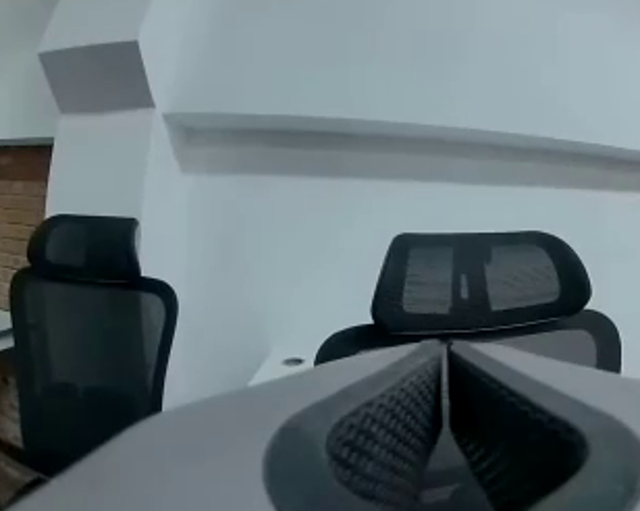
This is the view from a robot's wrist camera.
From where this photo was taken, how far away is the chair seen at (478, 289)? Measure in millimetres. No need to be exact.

458

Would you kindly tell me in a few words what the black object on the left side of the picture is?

A black mesh office chair

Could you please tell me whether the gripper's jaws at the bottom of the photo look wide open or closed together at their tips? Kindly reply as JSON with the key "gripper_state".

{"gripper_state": "closed"}

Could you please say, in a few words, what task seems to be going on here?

No clear task; gripper appears idle

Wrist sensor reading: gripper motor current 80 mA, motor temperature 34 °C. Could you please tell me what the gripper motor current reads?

The gripper motor current reads 80 mA.

